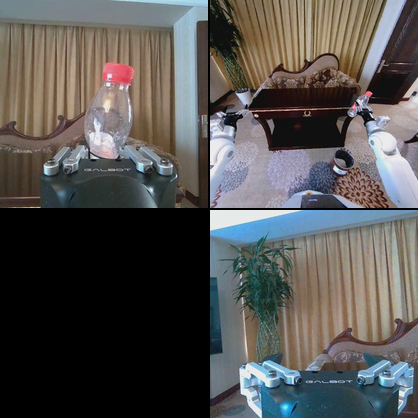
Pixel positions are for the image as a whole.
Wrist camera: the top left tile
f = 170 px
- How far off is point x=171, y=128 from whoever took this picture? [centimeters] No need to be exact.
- about 277 centimeters
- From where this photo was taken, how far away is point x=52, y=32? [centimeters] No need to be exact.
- about 258 centimeters
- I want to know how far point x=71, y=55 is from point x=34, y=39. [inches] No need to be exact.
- about 24 inches
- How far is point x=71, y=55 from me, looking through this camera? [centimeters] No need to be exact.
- about 257 centimeters
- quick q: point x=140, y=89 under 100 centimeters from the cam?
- no
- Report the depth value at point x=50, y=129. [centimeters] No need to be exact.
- about 250 centimeters
